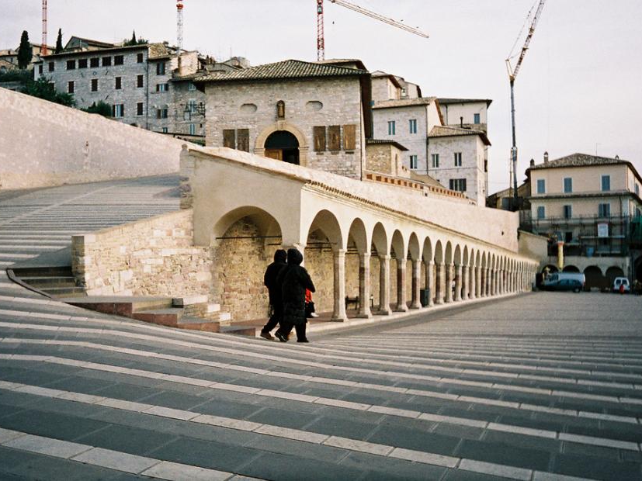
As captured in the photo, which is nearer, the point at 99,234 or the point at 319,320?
the point at 99,234

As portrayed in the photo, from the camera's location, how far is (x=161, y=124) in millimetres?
70175

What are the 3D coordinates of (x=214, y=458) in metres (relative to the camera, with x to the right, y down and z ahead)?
(-0.62, 1.28, 3.76)

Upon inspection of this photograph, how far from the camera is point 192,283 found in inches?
693

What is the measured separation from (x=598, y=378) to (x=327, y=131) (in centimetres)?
3110

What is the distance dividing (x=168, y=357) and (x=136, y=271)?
8.85 metres

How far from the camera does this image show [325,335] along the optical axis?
15177mm

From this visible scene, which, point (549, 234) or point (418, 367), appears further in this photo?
point (549, 234)

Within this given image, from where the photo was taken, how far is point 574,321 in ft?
59.2

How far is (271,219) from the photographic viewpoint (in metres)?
21.0

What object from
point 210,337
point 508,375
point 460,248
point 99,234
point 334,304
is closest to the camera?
point 508,375

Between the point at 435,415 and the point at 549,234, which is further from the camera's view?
the point at 549,234

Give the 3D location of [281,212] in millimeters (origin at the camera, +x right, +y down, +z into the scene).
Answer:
(-1063, -760, 17248)

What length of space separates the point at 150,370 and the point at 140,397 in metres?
0.95

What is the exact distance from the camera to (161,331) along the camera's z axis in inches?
332

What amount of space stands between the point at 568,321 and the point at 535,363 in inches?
411

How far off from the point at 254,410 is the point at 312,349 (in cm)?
438

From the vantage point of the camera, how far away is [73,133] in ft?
93.9

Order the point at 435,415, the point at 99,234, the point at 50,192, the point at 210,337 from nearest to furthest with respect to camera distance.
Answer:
the point at 435,415 → the point at 210,337 → the point at 99,234 → the point at 50,192

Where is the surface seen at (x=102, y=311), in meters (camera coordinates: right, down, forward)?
(-3.19, 1.03, 9.31)

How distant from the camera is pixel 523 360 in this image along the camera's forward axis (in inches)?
347

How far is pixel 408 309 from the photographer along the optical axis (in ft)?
90.4

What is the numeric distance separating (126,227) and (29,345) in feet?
27.2
